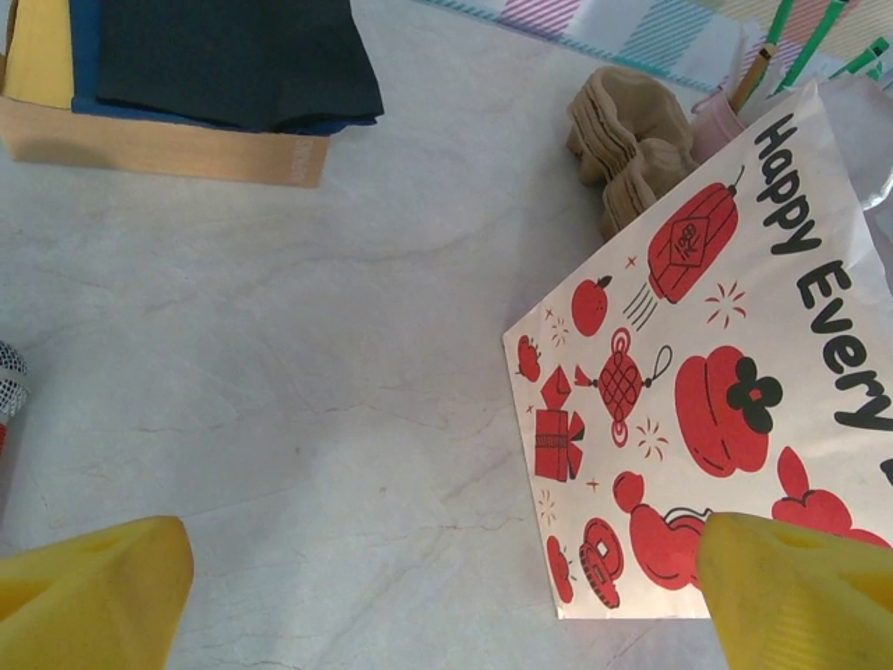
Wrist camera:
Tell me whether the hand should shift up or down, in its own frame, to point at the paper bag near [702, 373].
down
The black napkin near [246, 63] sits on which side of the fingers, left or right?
left
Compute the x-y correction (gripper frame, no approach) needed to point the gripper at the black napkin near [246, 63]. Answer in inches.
5.8 to the left / 3.1 up
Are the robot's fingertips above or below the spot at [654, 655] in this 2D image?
above
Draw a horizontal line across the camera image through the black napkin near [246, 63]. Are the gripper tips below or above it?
below
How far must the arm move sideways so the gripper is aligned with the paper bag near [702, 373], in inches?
4.7 to the right
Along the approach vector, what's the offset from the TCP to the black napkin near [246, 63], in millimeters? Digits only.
399
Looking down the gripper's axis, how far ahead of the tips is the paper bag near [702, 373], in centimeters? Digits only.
14.8
